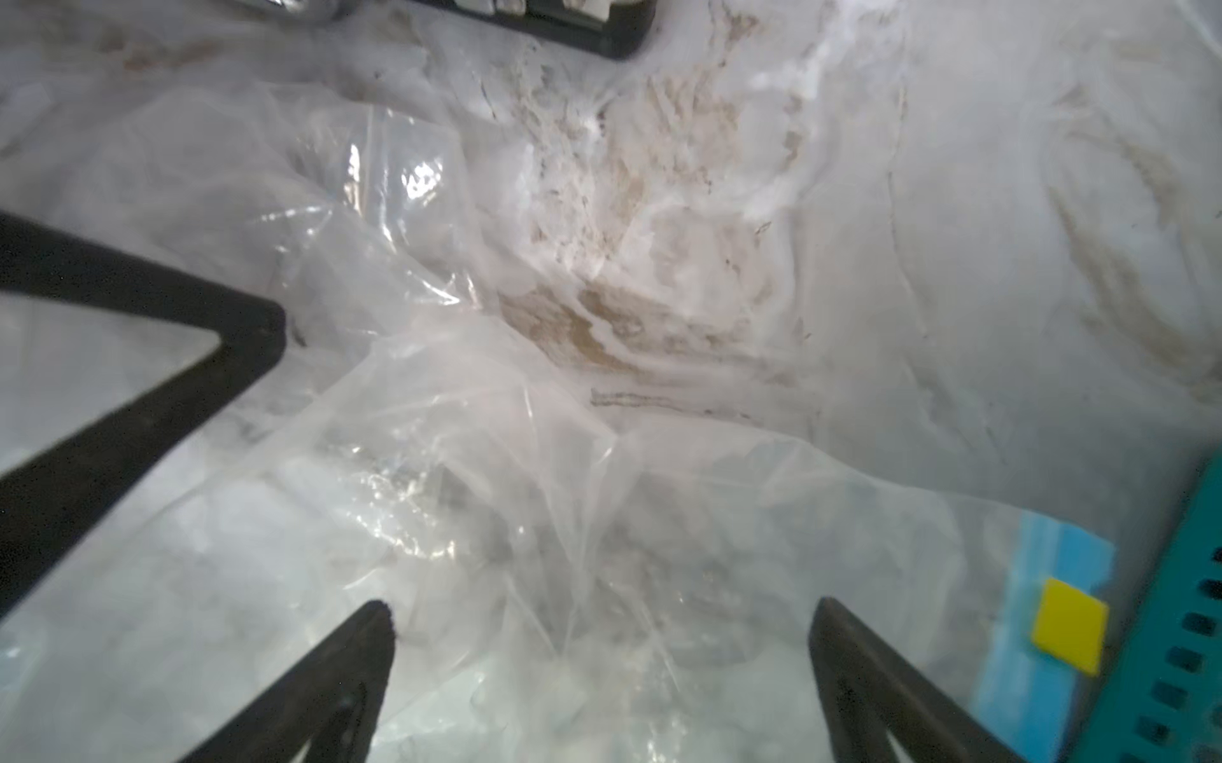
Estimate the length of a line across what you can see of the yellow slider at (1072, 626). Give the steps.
Actual size ≈ 2.1 cm
Endpoints: (1056, 658), (1088, 595)
Size in pixels = sqrt((1088 - 1056)^2 + (658 - 595)^2) = 71 px
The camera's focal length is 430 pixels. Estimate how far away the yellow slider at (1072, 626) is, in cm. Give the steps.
Distance = focal length * actual size / size in pixels = 430 * 2.1 / 71 = 12.7 cm
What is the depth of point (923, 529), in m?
0.141
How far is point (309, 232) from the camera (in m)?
0.139
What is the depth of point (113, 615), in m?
0.125
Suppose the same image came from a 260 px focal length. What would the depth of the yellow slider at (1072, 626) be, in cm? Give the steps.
Distance = focal length * actual size / size in pixels = 260 * 2.1 / 71 = 7.7 cm
